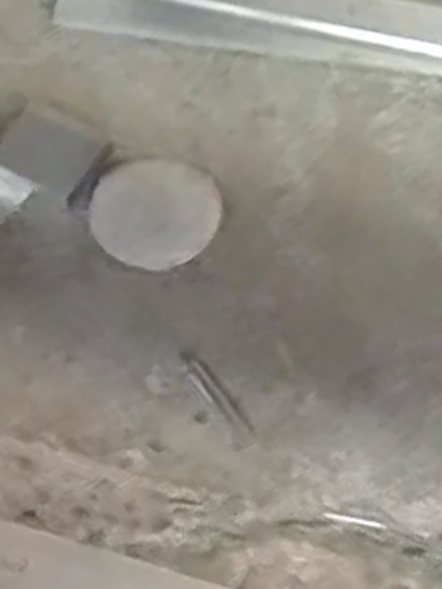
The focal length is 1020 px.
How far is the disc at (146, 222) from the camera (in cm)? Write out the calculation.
Opposite edges: (86, 215), (223, 215)
Actual size ≈ 12.5 cm
Size in pixels = 223 - 86 = 137 px
Distance = focal length × actual size / size in pixels = 1020 × 12.5 / 137 = 93.1 cm
